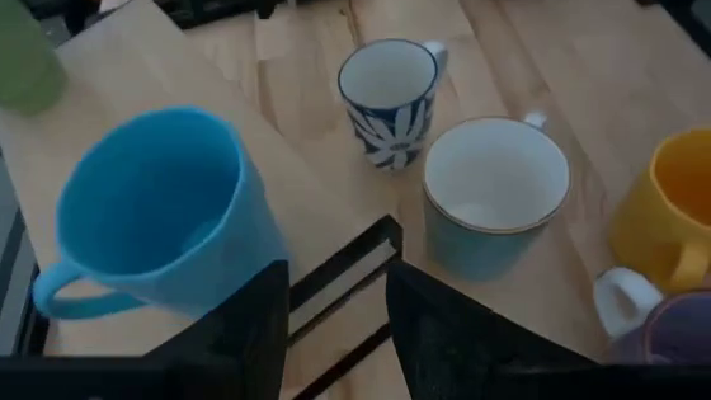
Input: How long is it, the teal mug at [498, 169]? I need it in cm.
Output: 12cm
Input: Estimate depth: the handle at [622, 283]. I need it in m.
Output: 0.26m
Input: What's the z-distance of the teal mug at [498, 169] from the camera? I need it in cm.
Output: 28cm
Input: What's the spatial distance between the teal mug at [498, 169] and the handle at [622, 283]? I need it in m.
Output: 0.10m
